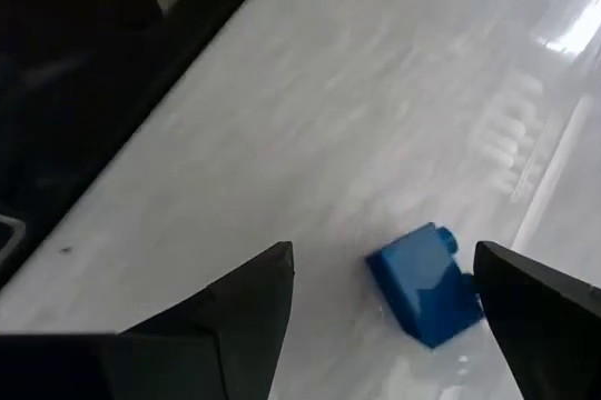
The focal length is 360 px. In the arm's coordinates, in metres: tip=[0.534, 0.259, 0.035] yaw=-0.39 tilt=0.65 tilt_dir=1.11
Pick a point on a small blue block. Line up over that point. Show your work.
Small blue block: pixel (429, 291)
Going straight down, the gripper lands at: (381, 262)
Error right in the picture ≈ 0.012 m
Error up in the picture ≈ -0.009 m
Picture right, in the arm's axes = (cos(yaw), sin(yaw)) = (cos(-0.39), sin(-0.39)) = (0.925, -0.380)
Picture up, in the arm's axes = (-sin(yaw), cos(yaw)) = (0.380, 0.925)
Move = error right × picture right + error up × picture up = 0.012 × (0.925, -0.380) + (-0.009) × (0.380, 0.925) = (0.008, -0.013) m
New position = tip + move = (0.534, 0.259) + (0.008, -0.013) = (0.542, 0.246) m
Distance to move = √(0.008² + (-0.013)²) = 0.015 m
Lined up before the move (within 0.02 m)? 0.015 < 0.02, so yes
